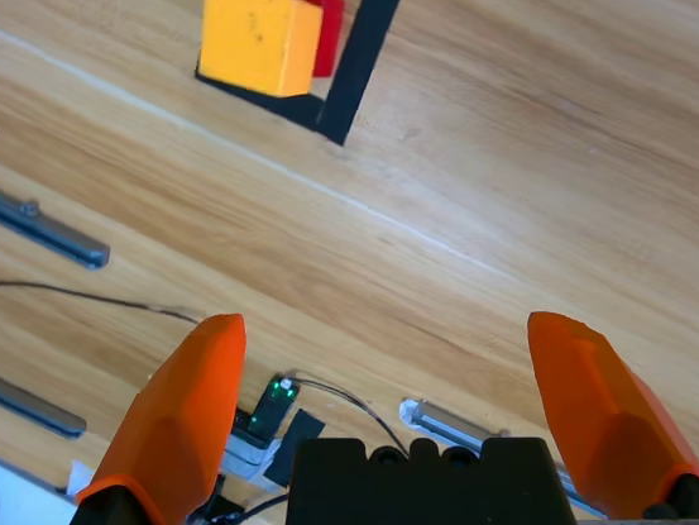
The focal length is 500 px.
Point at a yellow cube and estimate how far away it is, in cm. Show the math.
Position in the image: (259, 33)
Edges: (202, 31), (314, 50)
Apparent size = √((314 - 202)² + (50 - 31)²) = 114 px
Actual size ≈ 5.1 cm
Distance from the camera = focal length × actual size / apparent size = 500 × 5.1 / 114 = 22.4 cm
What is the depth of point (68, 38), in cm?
31.1
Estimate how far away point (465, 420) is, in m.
0.365
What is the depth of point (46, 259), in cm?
38.9
